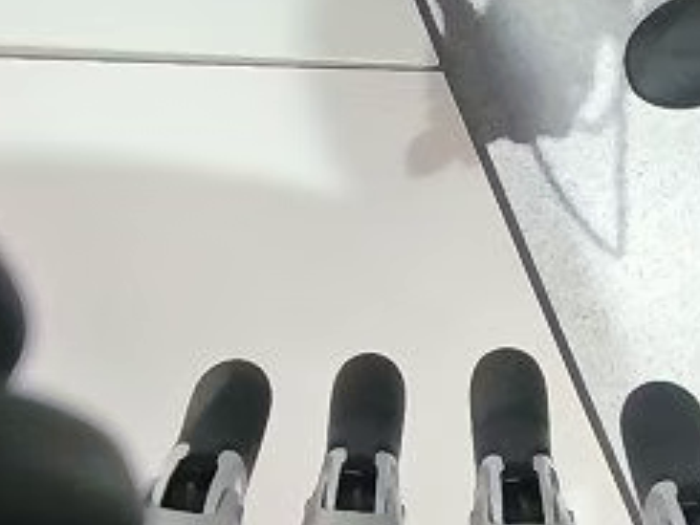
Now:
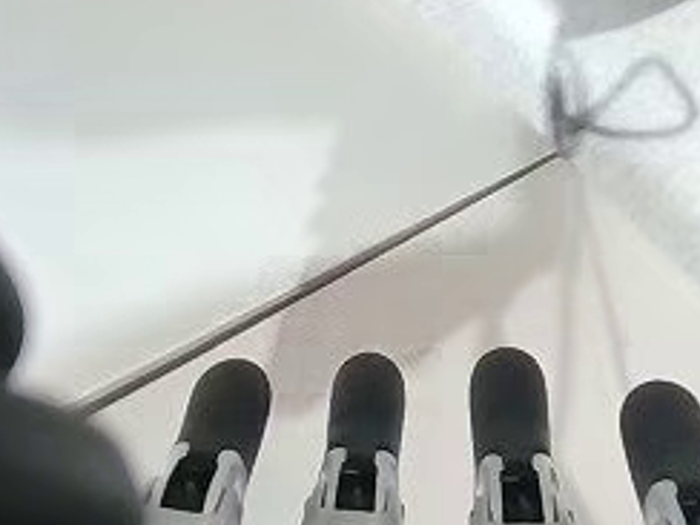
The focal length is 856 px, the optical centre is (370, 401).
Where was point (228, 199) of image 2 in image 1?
out of view
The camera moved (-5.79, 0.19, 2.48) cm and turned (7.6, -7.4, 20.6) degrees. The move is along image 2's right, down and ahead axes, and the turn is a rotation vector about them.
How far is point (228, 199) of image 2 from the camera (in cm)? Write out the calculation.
Match in image 1: out of view, so can't triangulate
Depth by eye ≈ 22.0 cm
